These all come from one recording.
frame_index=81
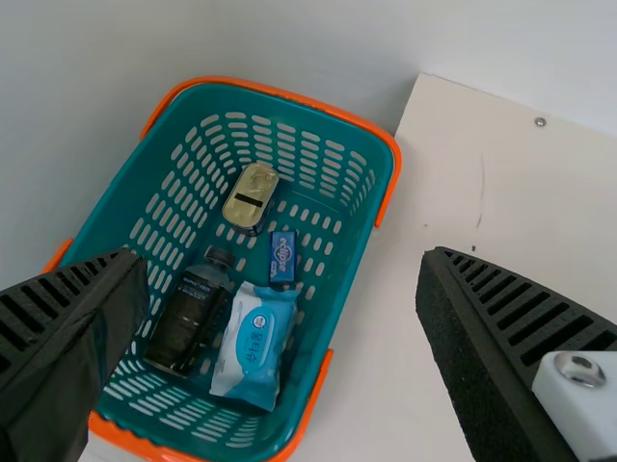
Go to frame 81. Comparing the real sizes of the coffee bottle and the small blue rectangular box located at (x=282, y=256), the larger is the coffee bottle.
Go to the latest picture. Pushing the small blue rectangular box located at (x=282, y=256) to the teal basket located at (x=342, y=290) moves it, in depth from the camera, closer
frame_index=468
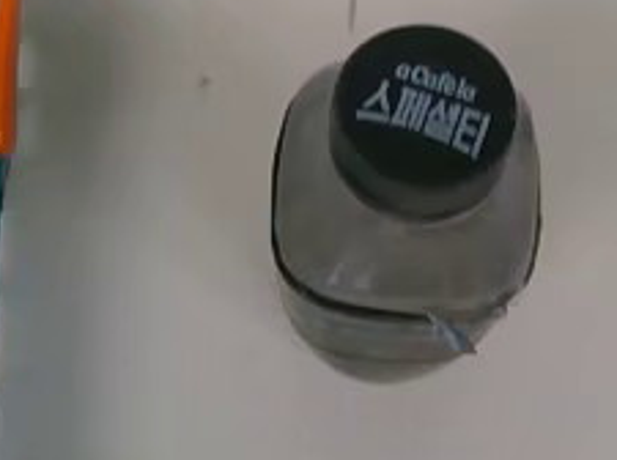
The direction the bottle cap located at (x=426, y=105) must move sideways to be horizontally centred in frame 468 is left.
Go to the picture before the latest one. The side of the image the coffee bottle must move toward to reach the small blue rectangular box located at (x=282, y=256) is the right.
